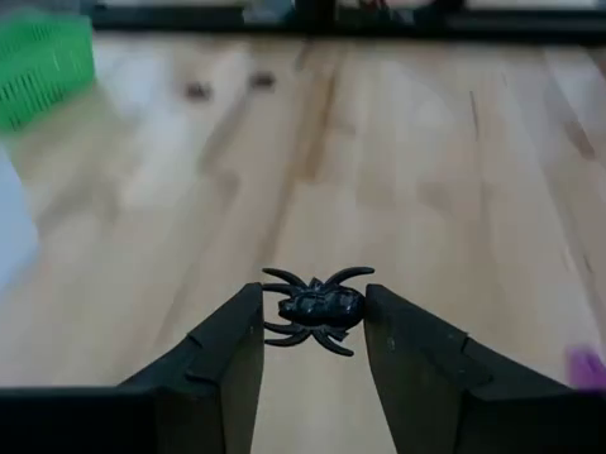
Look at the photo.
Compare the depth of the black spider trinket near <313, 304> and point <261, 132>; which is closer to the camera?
black spider trinket near <313, 304>
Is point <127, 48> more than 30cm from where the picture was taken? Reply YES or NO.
YES
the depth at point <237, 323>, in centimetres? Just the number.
8.0
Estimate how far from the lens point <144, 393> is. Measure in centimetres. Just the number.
3.4
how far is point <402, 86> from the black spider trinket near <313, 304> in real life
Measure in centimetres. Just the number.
35.7
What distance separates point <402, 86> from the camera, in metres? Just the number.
0.412
